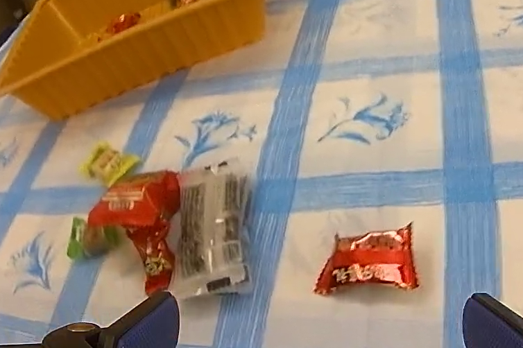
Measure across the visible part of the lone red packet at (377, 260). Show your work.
Physical size ≈ 4.6 cm
Edge pixels: (323, 267), (413, 256)
Size in pixels = sqrt((413 - 323)^2 + (267 - 256)^2) = 91 px
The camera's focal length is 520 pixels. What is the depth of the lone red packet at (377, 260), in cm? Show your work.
Distance = focal length * physical size / size in pixels = 520 * 4.6 / 91 = 26.3 cm
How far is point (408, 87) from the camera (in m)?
0.347
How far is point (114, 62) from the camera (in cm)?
40.1
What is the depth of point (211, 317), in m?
0.266
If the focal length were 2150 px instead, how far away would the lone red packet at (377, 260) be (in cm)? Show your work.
Distance = focal length * physical size / size in pixels = 2150 * 4.6 / 91 = 108.7 cm
